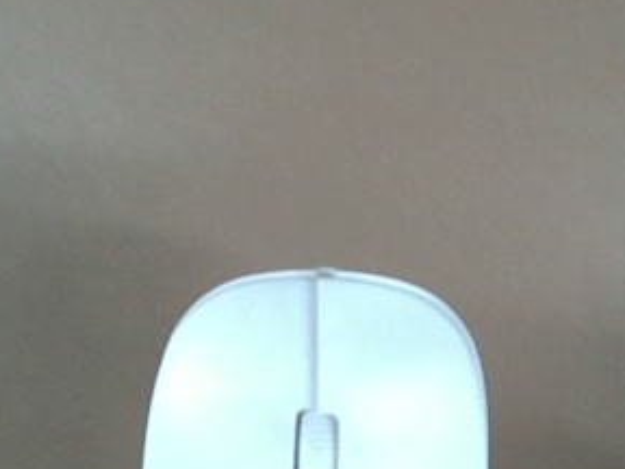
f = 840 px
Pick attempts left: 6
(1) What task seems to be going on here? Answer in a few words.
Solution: Unclear, perhaps approaching a computer mouse
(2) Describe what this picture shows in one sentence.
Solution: A white computer mouse with a scroll wheel is partly visible at the bottom of the view, against a plain brownish surface.
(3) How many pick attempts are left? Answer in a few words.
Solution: 6 attempts
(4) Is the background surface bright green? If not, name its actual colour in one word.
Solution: Brown
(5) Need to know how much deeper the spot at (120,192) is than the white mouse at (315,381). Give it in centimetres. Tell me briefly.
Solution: My estimate is 15 cm.
